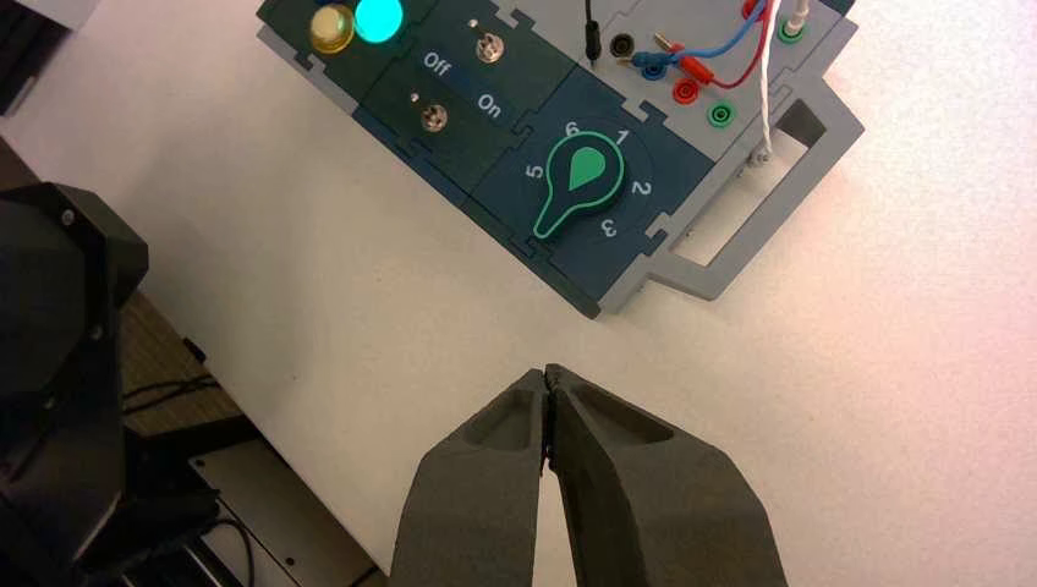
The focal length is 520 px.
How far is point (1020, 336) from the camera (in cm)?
31.7
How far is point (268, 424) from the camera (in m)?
0.432
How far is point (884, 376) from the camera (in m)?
0.332
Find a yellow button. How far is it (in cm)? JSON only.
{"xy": [333, 39], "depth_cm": 33.3}
